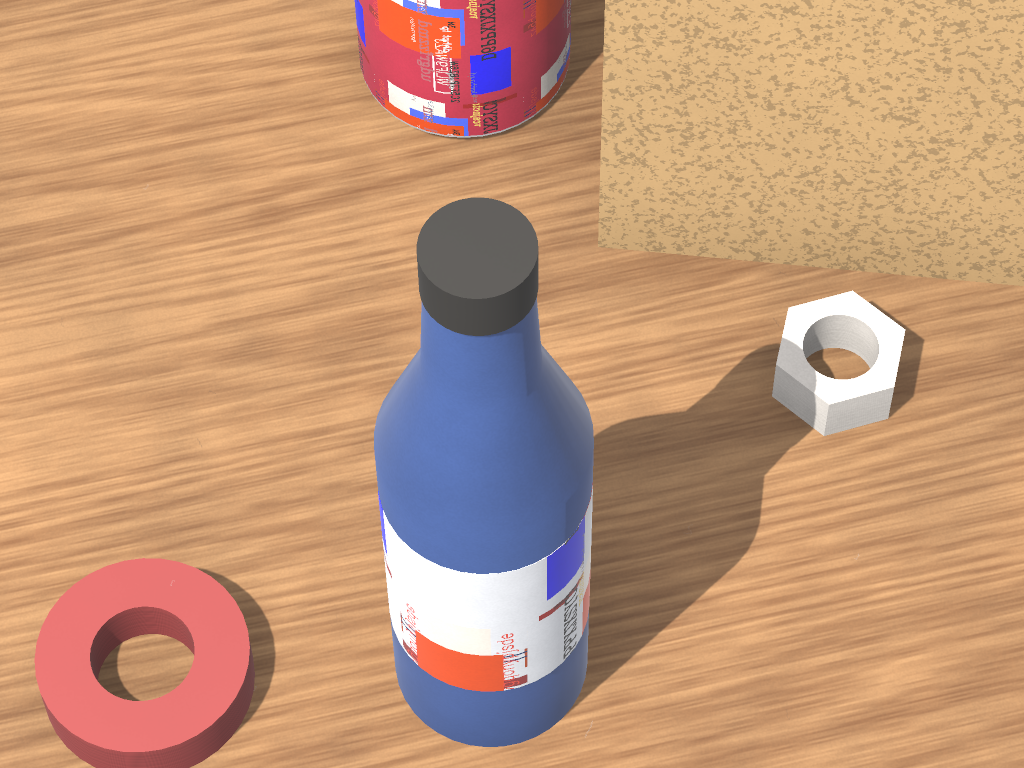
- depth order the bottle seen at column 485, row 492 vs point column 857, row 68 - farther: point column 857, row 68
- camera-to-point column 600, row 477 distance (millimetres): 966
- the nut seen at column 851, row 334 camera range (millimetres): 982
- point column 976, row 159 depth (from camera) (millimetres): 945
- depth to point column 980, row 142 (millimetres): 937
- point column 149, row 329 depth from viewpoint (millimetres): 997
